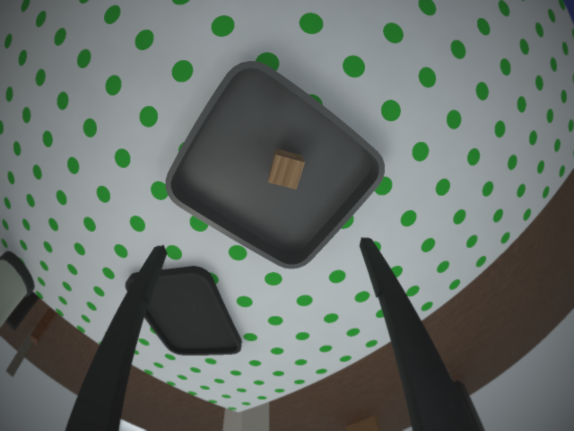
Taking depth into account, what's the distance between the tray at (245, 159) and pixel (113, 117) (centimeters)?
Answer:
14.0 cm
Distance between the block at (286, 169) and pixel (133, 218) please
(in centimeters)
Answer:
17.6 cm
I'd like the distance from the camera to the tray at (245, 159). (in centimeters)
Answer:
22.3 cm
Pixel (181, 357) to pixel (77, 284), how far (centimeters)?
Answer:
20.6 cm
need distance pixel (491, 88) to pixel (247, 99)
(in centimeters)
Answer:
25.4 cm
